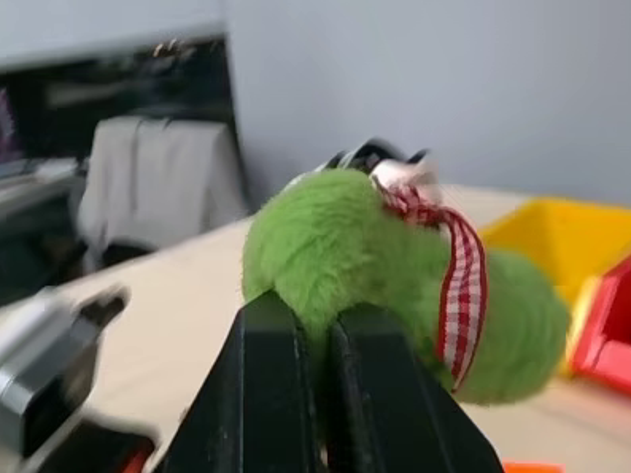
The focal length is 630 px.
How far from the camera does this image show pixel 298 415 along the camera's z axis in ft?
0.215

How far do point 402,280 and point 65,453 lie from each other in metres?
0.213

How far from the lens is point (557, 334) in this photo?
0.121 metres

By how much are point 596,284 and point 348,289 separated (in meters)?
0.381

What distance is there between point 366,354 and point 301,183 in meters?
0.040

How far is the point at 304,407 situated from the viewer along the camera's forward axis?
6.7 cm

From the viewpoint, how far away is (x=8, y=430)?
0.235 metres

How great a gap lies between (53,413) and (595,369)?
0.328 m

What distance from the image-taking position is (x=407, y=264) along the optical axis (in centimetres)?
10.8

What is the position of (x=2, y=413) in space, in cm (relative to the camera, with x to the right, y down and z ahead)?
(-12.2, 6.9, 23.1)

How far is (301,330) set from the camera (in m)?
0.087

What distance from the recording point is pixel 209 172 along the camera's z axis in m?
1.218

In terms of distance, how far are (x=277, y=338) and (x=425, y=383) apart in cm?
1.9

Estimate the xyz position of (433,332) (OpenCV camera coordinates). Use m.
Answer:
(0.020, 0.016, 0.108)

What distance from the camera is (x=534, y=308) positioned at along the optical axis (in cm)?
11.9

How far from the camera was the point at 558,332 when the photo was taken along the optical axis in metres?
0.122

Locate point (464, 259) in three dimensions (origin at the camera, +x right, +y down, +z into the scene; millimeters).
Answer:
(26, 4, 115)
